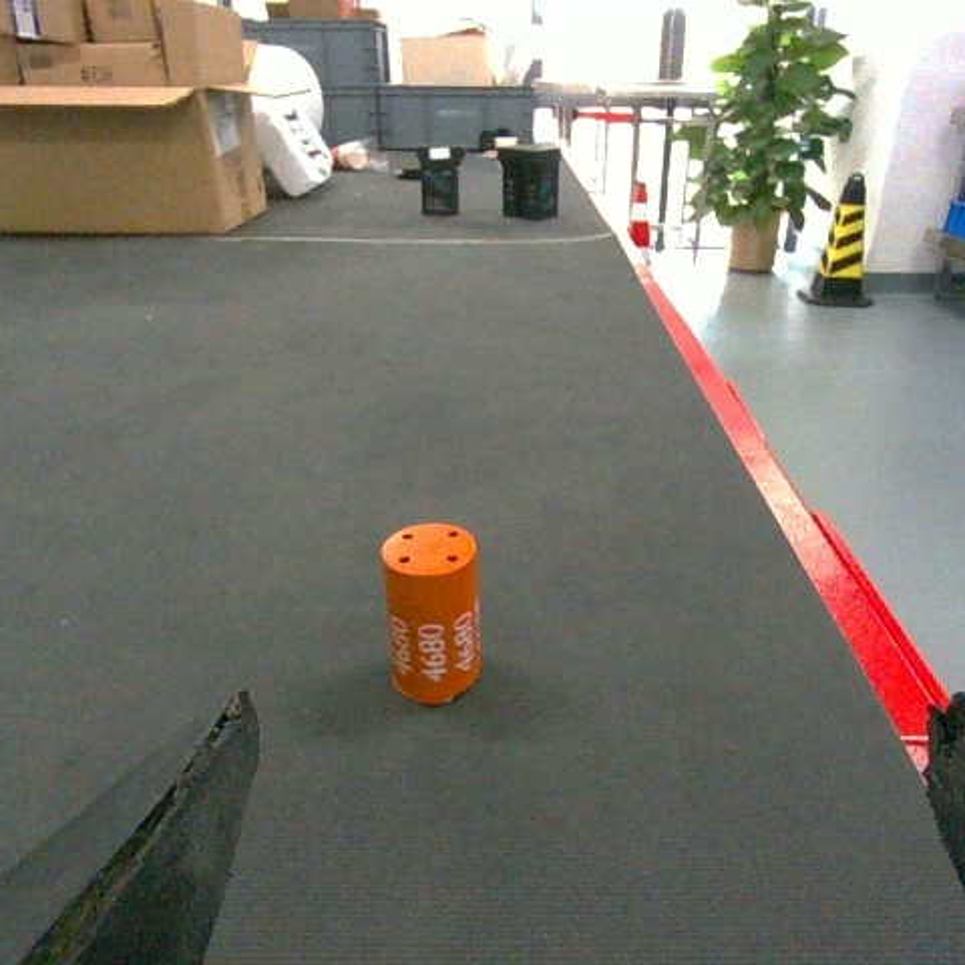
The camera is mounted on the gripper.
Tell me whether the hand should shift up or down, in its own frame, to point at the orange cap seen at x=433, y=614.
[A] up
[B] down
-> [B] down
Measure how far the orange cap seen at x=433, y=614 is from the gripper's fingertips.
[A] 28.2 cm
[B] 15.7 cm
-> [A] 28.2 cm
